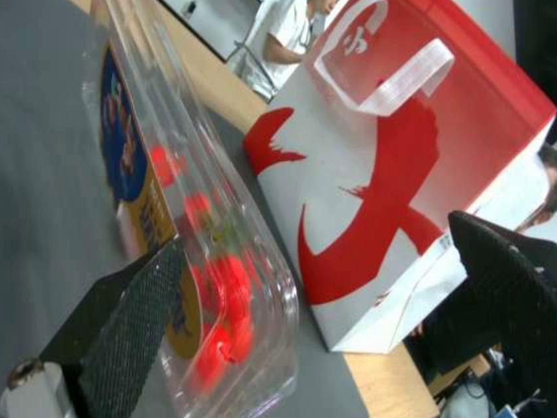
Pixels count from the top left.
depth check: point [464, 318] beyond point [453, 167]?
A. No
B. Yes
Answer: B
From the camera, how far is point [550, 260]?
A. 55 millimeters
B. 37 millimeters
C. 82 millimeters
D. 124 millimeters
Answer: C
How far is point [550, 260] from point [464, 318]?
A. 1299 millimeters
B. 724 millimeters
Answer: A
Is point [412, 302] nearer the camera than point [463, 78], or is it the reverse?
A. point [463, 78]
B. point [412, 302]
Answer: A
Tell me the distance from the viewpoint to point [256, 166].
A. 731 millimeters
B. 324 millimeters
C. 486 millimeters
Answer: C
